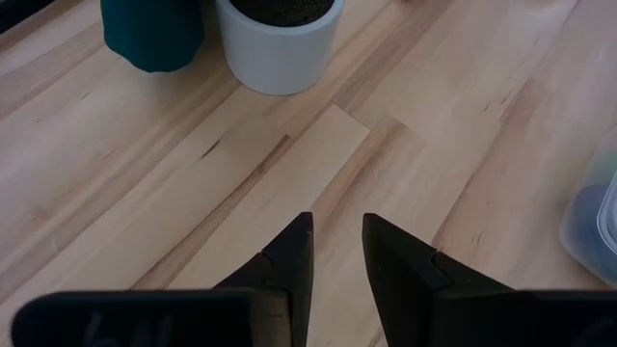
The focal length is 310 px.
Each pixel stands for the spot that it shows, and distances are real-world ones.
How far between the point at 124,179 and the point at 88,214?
3.4cm

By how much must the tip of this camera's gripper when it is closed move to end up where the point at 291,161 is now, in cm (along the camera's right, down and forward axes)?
(-2.6, -3.2, 14.6)

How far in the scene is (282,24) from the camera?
21.0 cm

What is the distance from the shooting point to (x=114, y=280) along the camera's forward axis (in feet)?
0.70

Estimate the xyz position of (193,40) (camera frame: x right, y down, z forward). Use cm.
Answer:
(-8.8, -10.2, 23.2)

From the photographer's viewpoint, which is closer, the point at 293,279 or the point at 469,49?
the point at 293,279

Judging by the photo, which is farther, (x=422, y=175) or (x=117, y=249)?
(x=422, y=175)

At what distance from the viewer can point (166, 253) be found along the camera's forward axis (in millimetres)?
224

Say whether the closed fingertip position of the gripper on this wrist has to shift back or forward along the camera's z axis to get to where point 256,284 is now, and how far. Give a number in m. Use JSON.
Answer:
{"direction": "back", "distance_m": 0.049}

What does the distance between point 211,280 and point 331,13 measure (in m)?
0.21

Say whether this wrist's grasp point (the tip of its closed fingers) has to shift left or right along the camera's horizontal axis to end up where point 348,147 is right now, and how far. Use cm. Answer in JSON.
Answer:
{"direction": "right", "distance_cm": 2.2}

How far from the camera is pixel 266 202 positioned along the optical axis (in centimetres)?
24.3

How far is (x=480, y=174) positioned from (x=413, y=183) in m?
0.06

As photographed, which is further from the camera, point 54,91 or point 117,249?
point 54,91

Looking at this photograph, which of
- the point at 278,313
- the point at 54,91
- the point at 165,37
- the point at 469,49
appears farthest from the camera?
the point at 469,49

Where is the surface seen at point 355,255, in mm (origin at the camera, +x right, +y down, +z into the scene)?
(34, 60, 238)

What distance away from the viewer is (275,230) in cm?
23.8

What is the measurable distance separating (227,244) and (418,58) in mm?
249

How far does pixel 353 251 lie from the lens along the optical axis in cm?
23.9

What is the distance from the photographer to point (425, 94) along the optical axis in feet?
0.96

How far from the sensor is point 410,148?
0.894ft

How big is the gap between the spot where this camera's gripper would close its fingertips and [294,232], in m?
0.03

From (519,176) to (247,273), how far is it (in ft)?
0.95

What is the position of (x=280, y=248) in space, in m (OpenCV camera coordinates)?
(-0.008, 0.018, 0.077)

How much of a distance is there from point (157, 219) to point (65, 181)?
7.4 cm

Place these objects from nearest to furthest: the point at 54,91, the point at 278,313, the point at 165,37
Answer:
the point at 278,313
the point at 165,37
the point at 54,91

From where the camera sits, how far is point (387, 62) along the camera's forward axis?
11.81 inches
